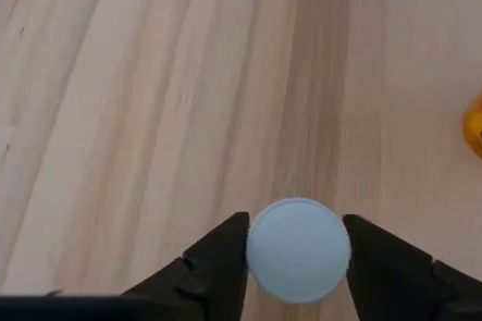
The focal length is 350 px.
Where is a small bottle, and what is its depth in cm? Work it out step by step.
Position in the image: (298, 248)
Endpoints: (266, 292), (328, 207)
Apparent size = √((328 − 266)² + (292 − 207)²) = 105 px
Actual size ≈ 2.7 cm
Depth = focal length × actual size / apparent size = 350 × 2.7 / 105 = 9.0 cm
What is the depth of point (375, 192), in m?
0.153
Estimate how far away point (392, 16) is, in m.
0.181
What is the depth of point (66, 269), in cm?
15.6
